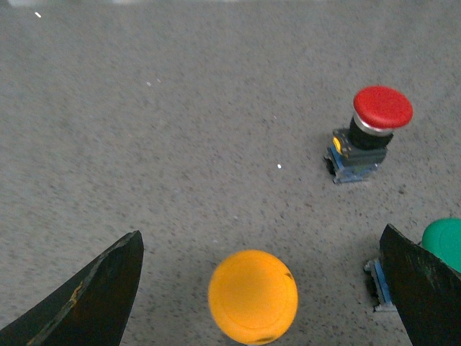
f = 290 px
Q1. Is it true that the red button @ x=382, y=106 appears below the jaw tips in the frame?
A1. No

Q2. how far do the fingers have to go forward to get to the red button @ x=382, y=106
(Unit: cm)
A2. 11.3 centimetres

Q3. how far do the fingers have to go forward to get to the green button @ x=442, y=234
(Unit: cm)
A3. 2.9 centimetres

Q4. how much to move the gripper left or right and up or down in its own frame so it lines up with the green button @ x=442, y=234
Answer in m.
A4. Right by 0.095 metres, then down by 0.025 metres

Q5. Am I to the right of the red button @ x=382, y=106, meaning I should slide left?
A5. No

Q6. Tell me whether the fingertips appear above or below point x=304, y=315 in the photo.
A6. Above

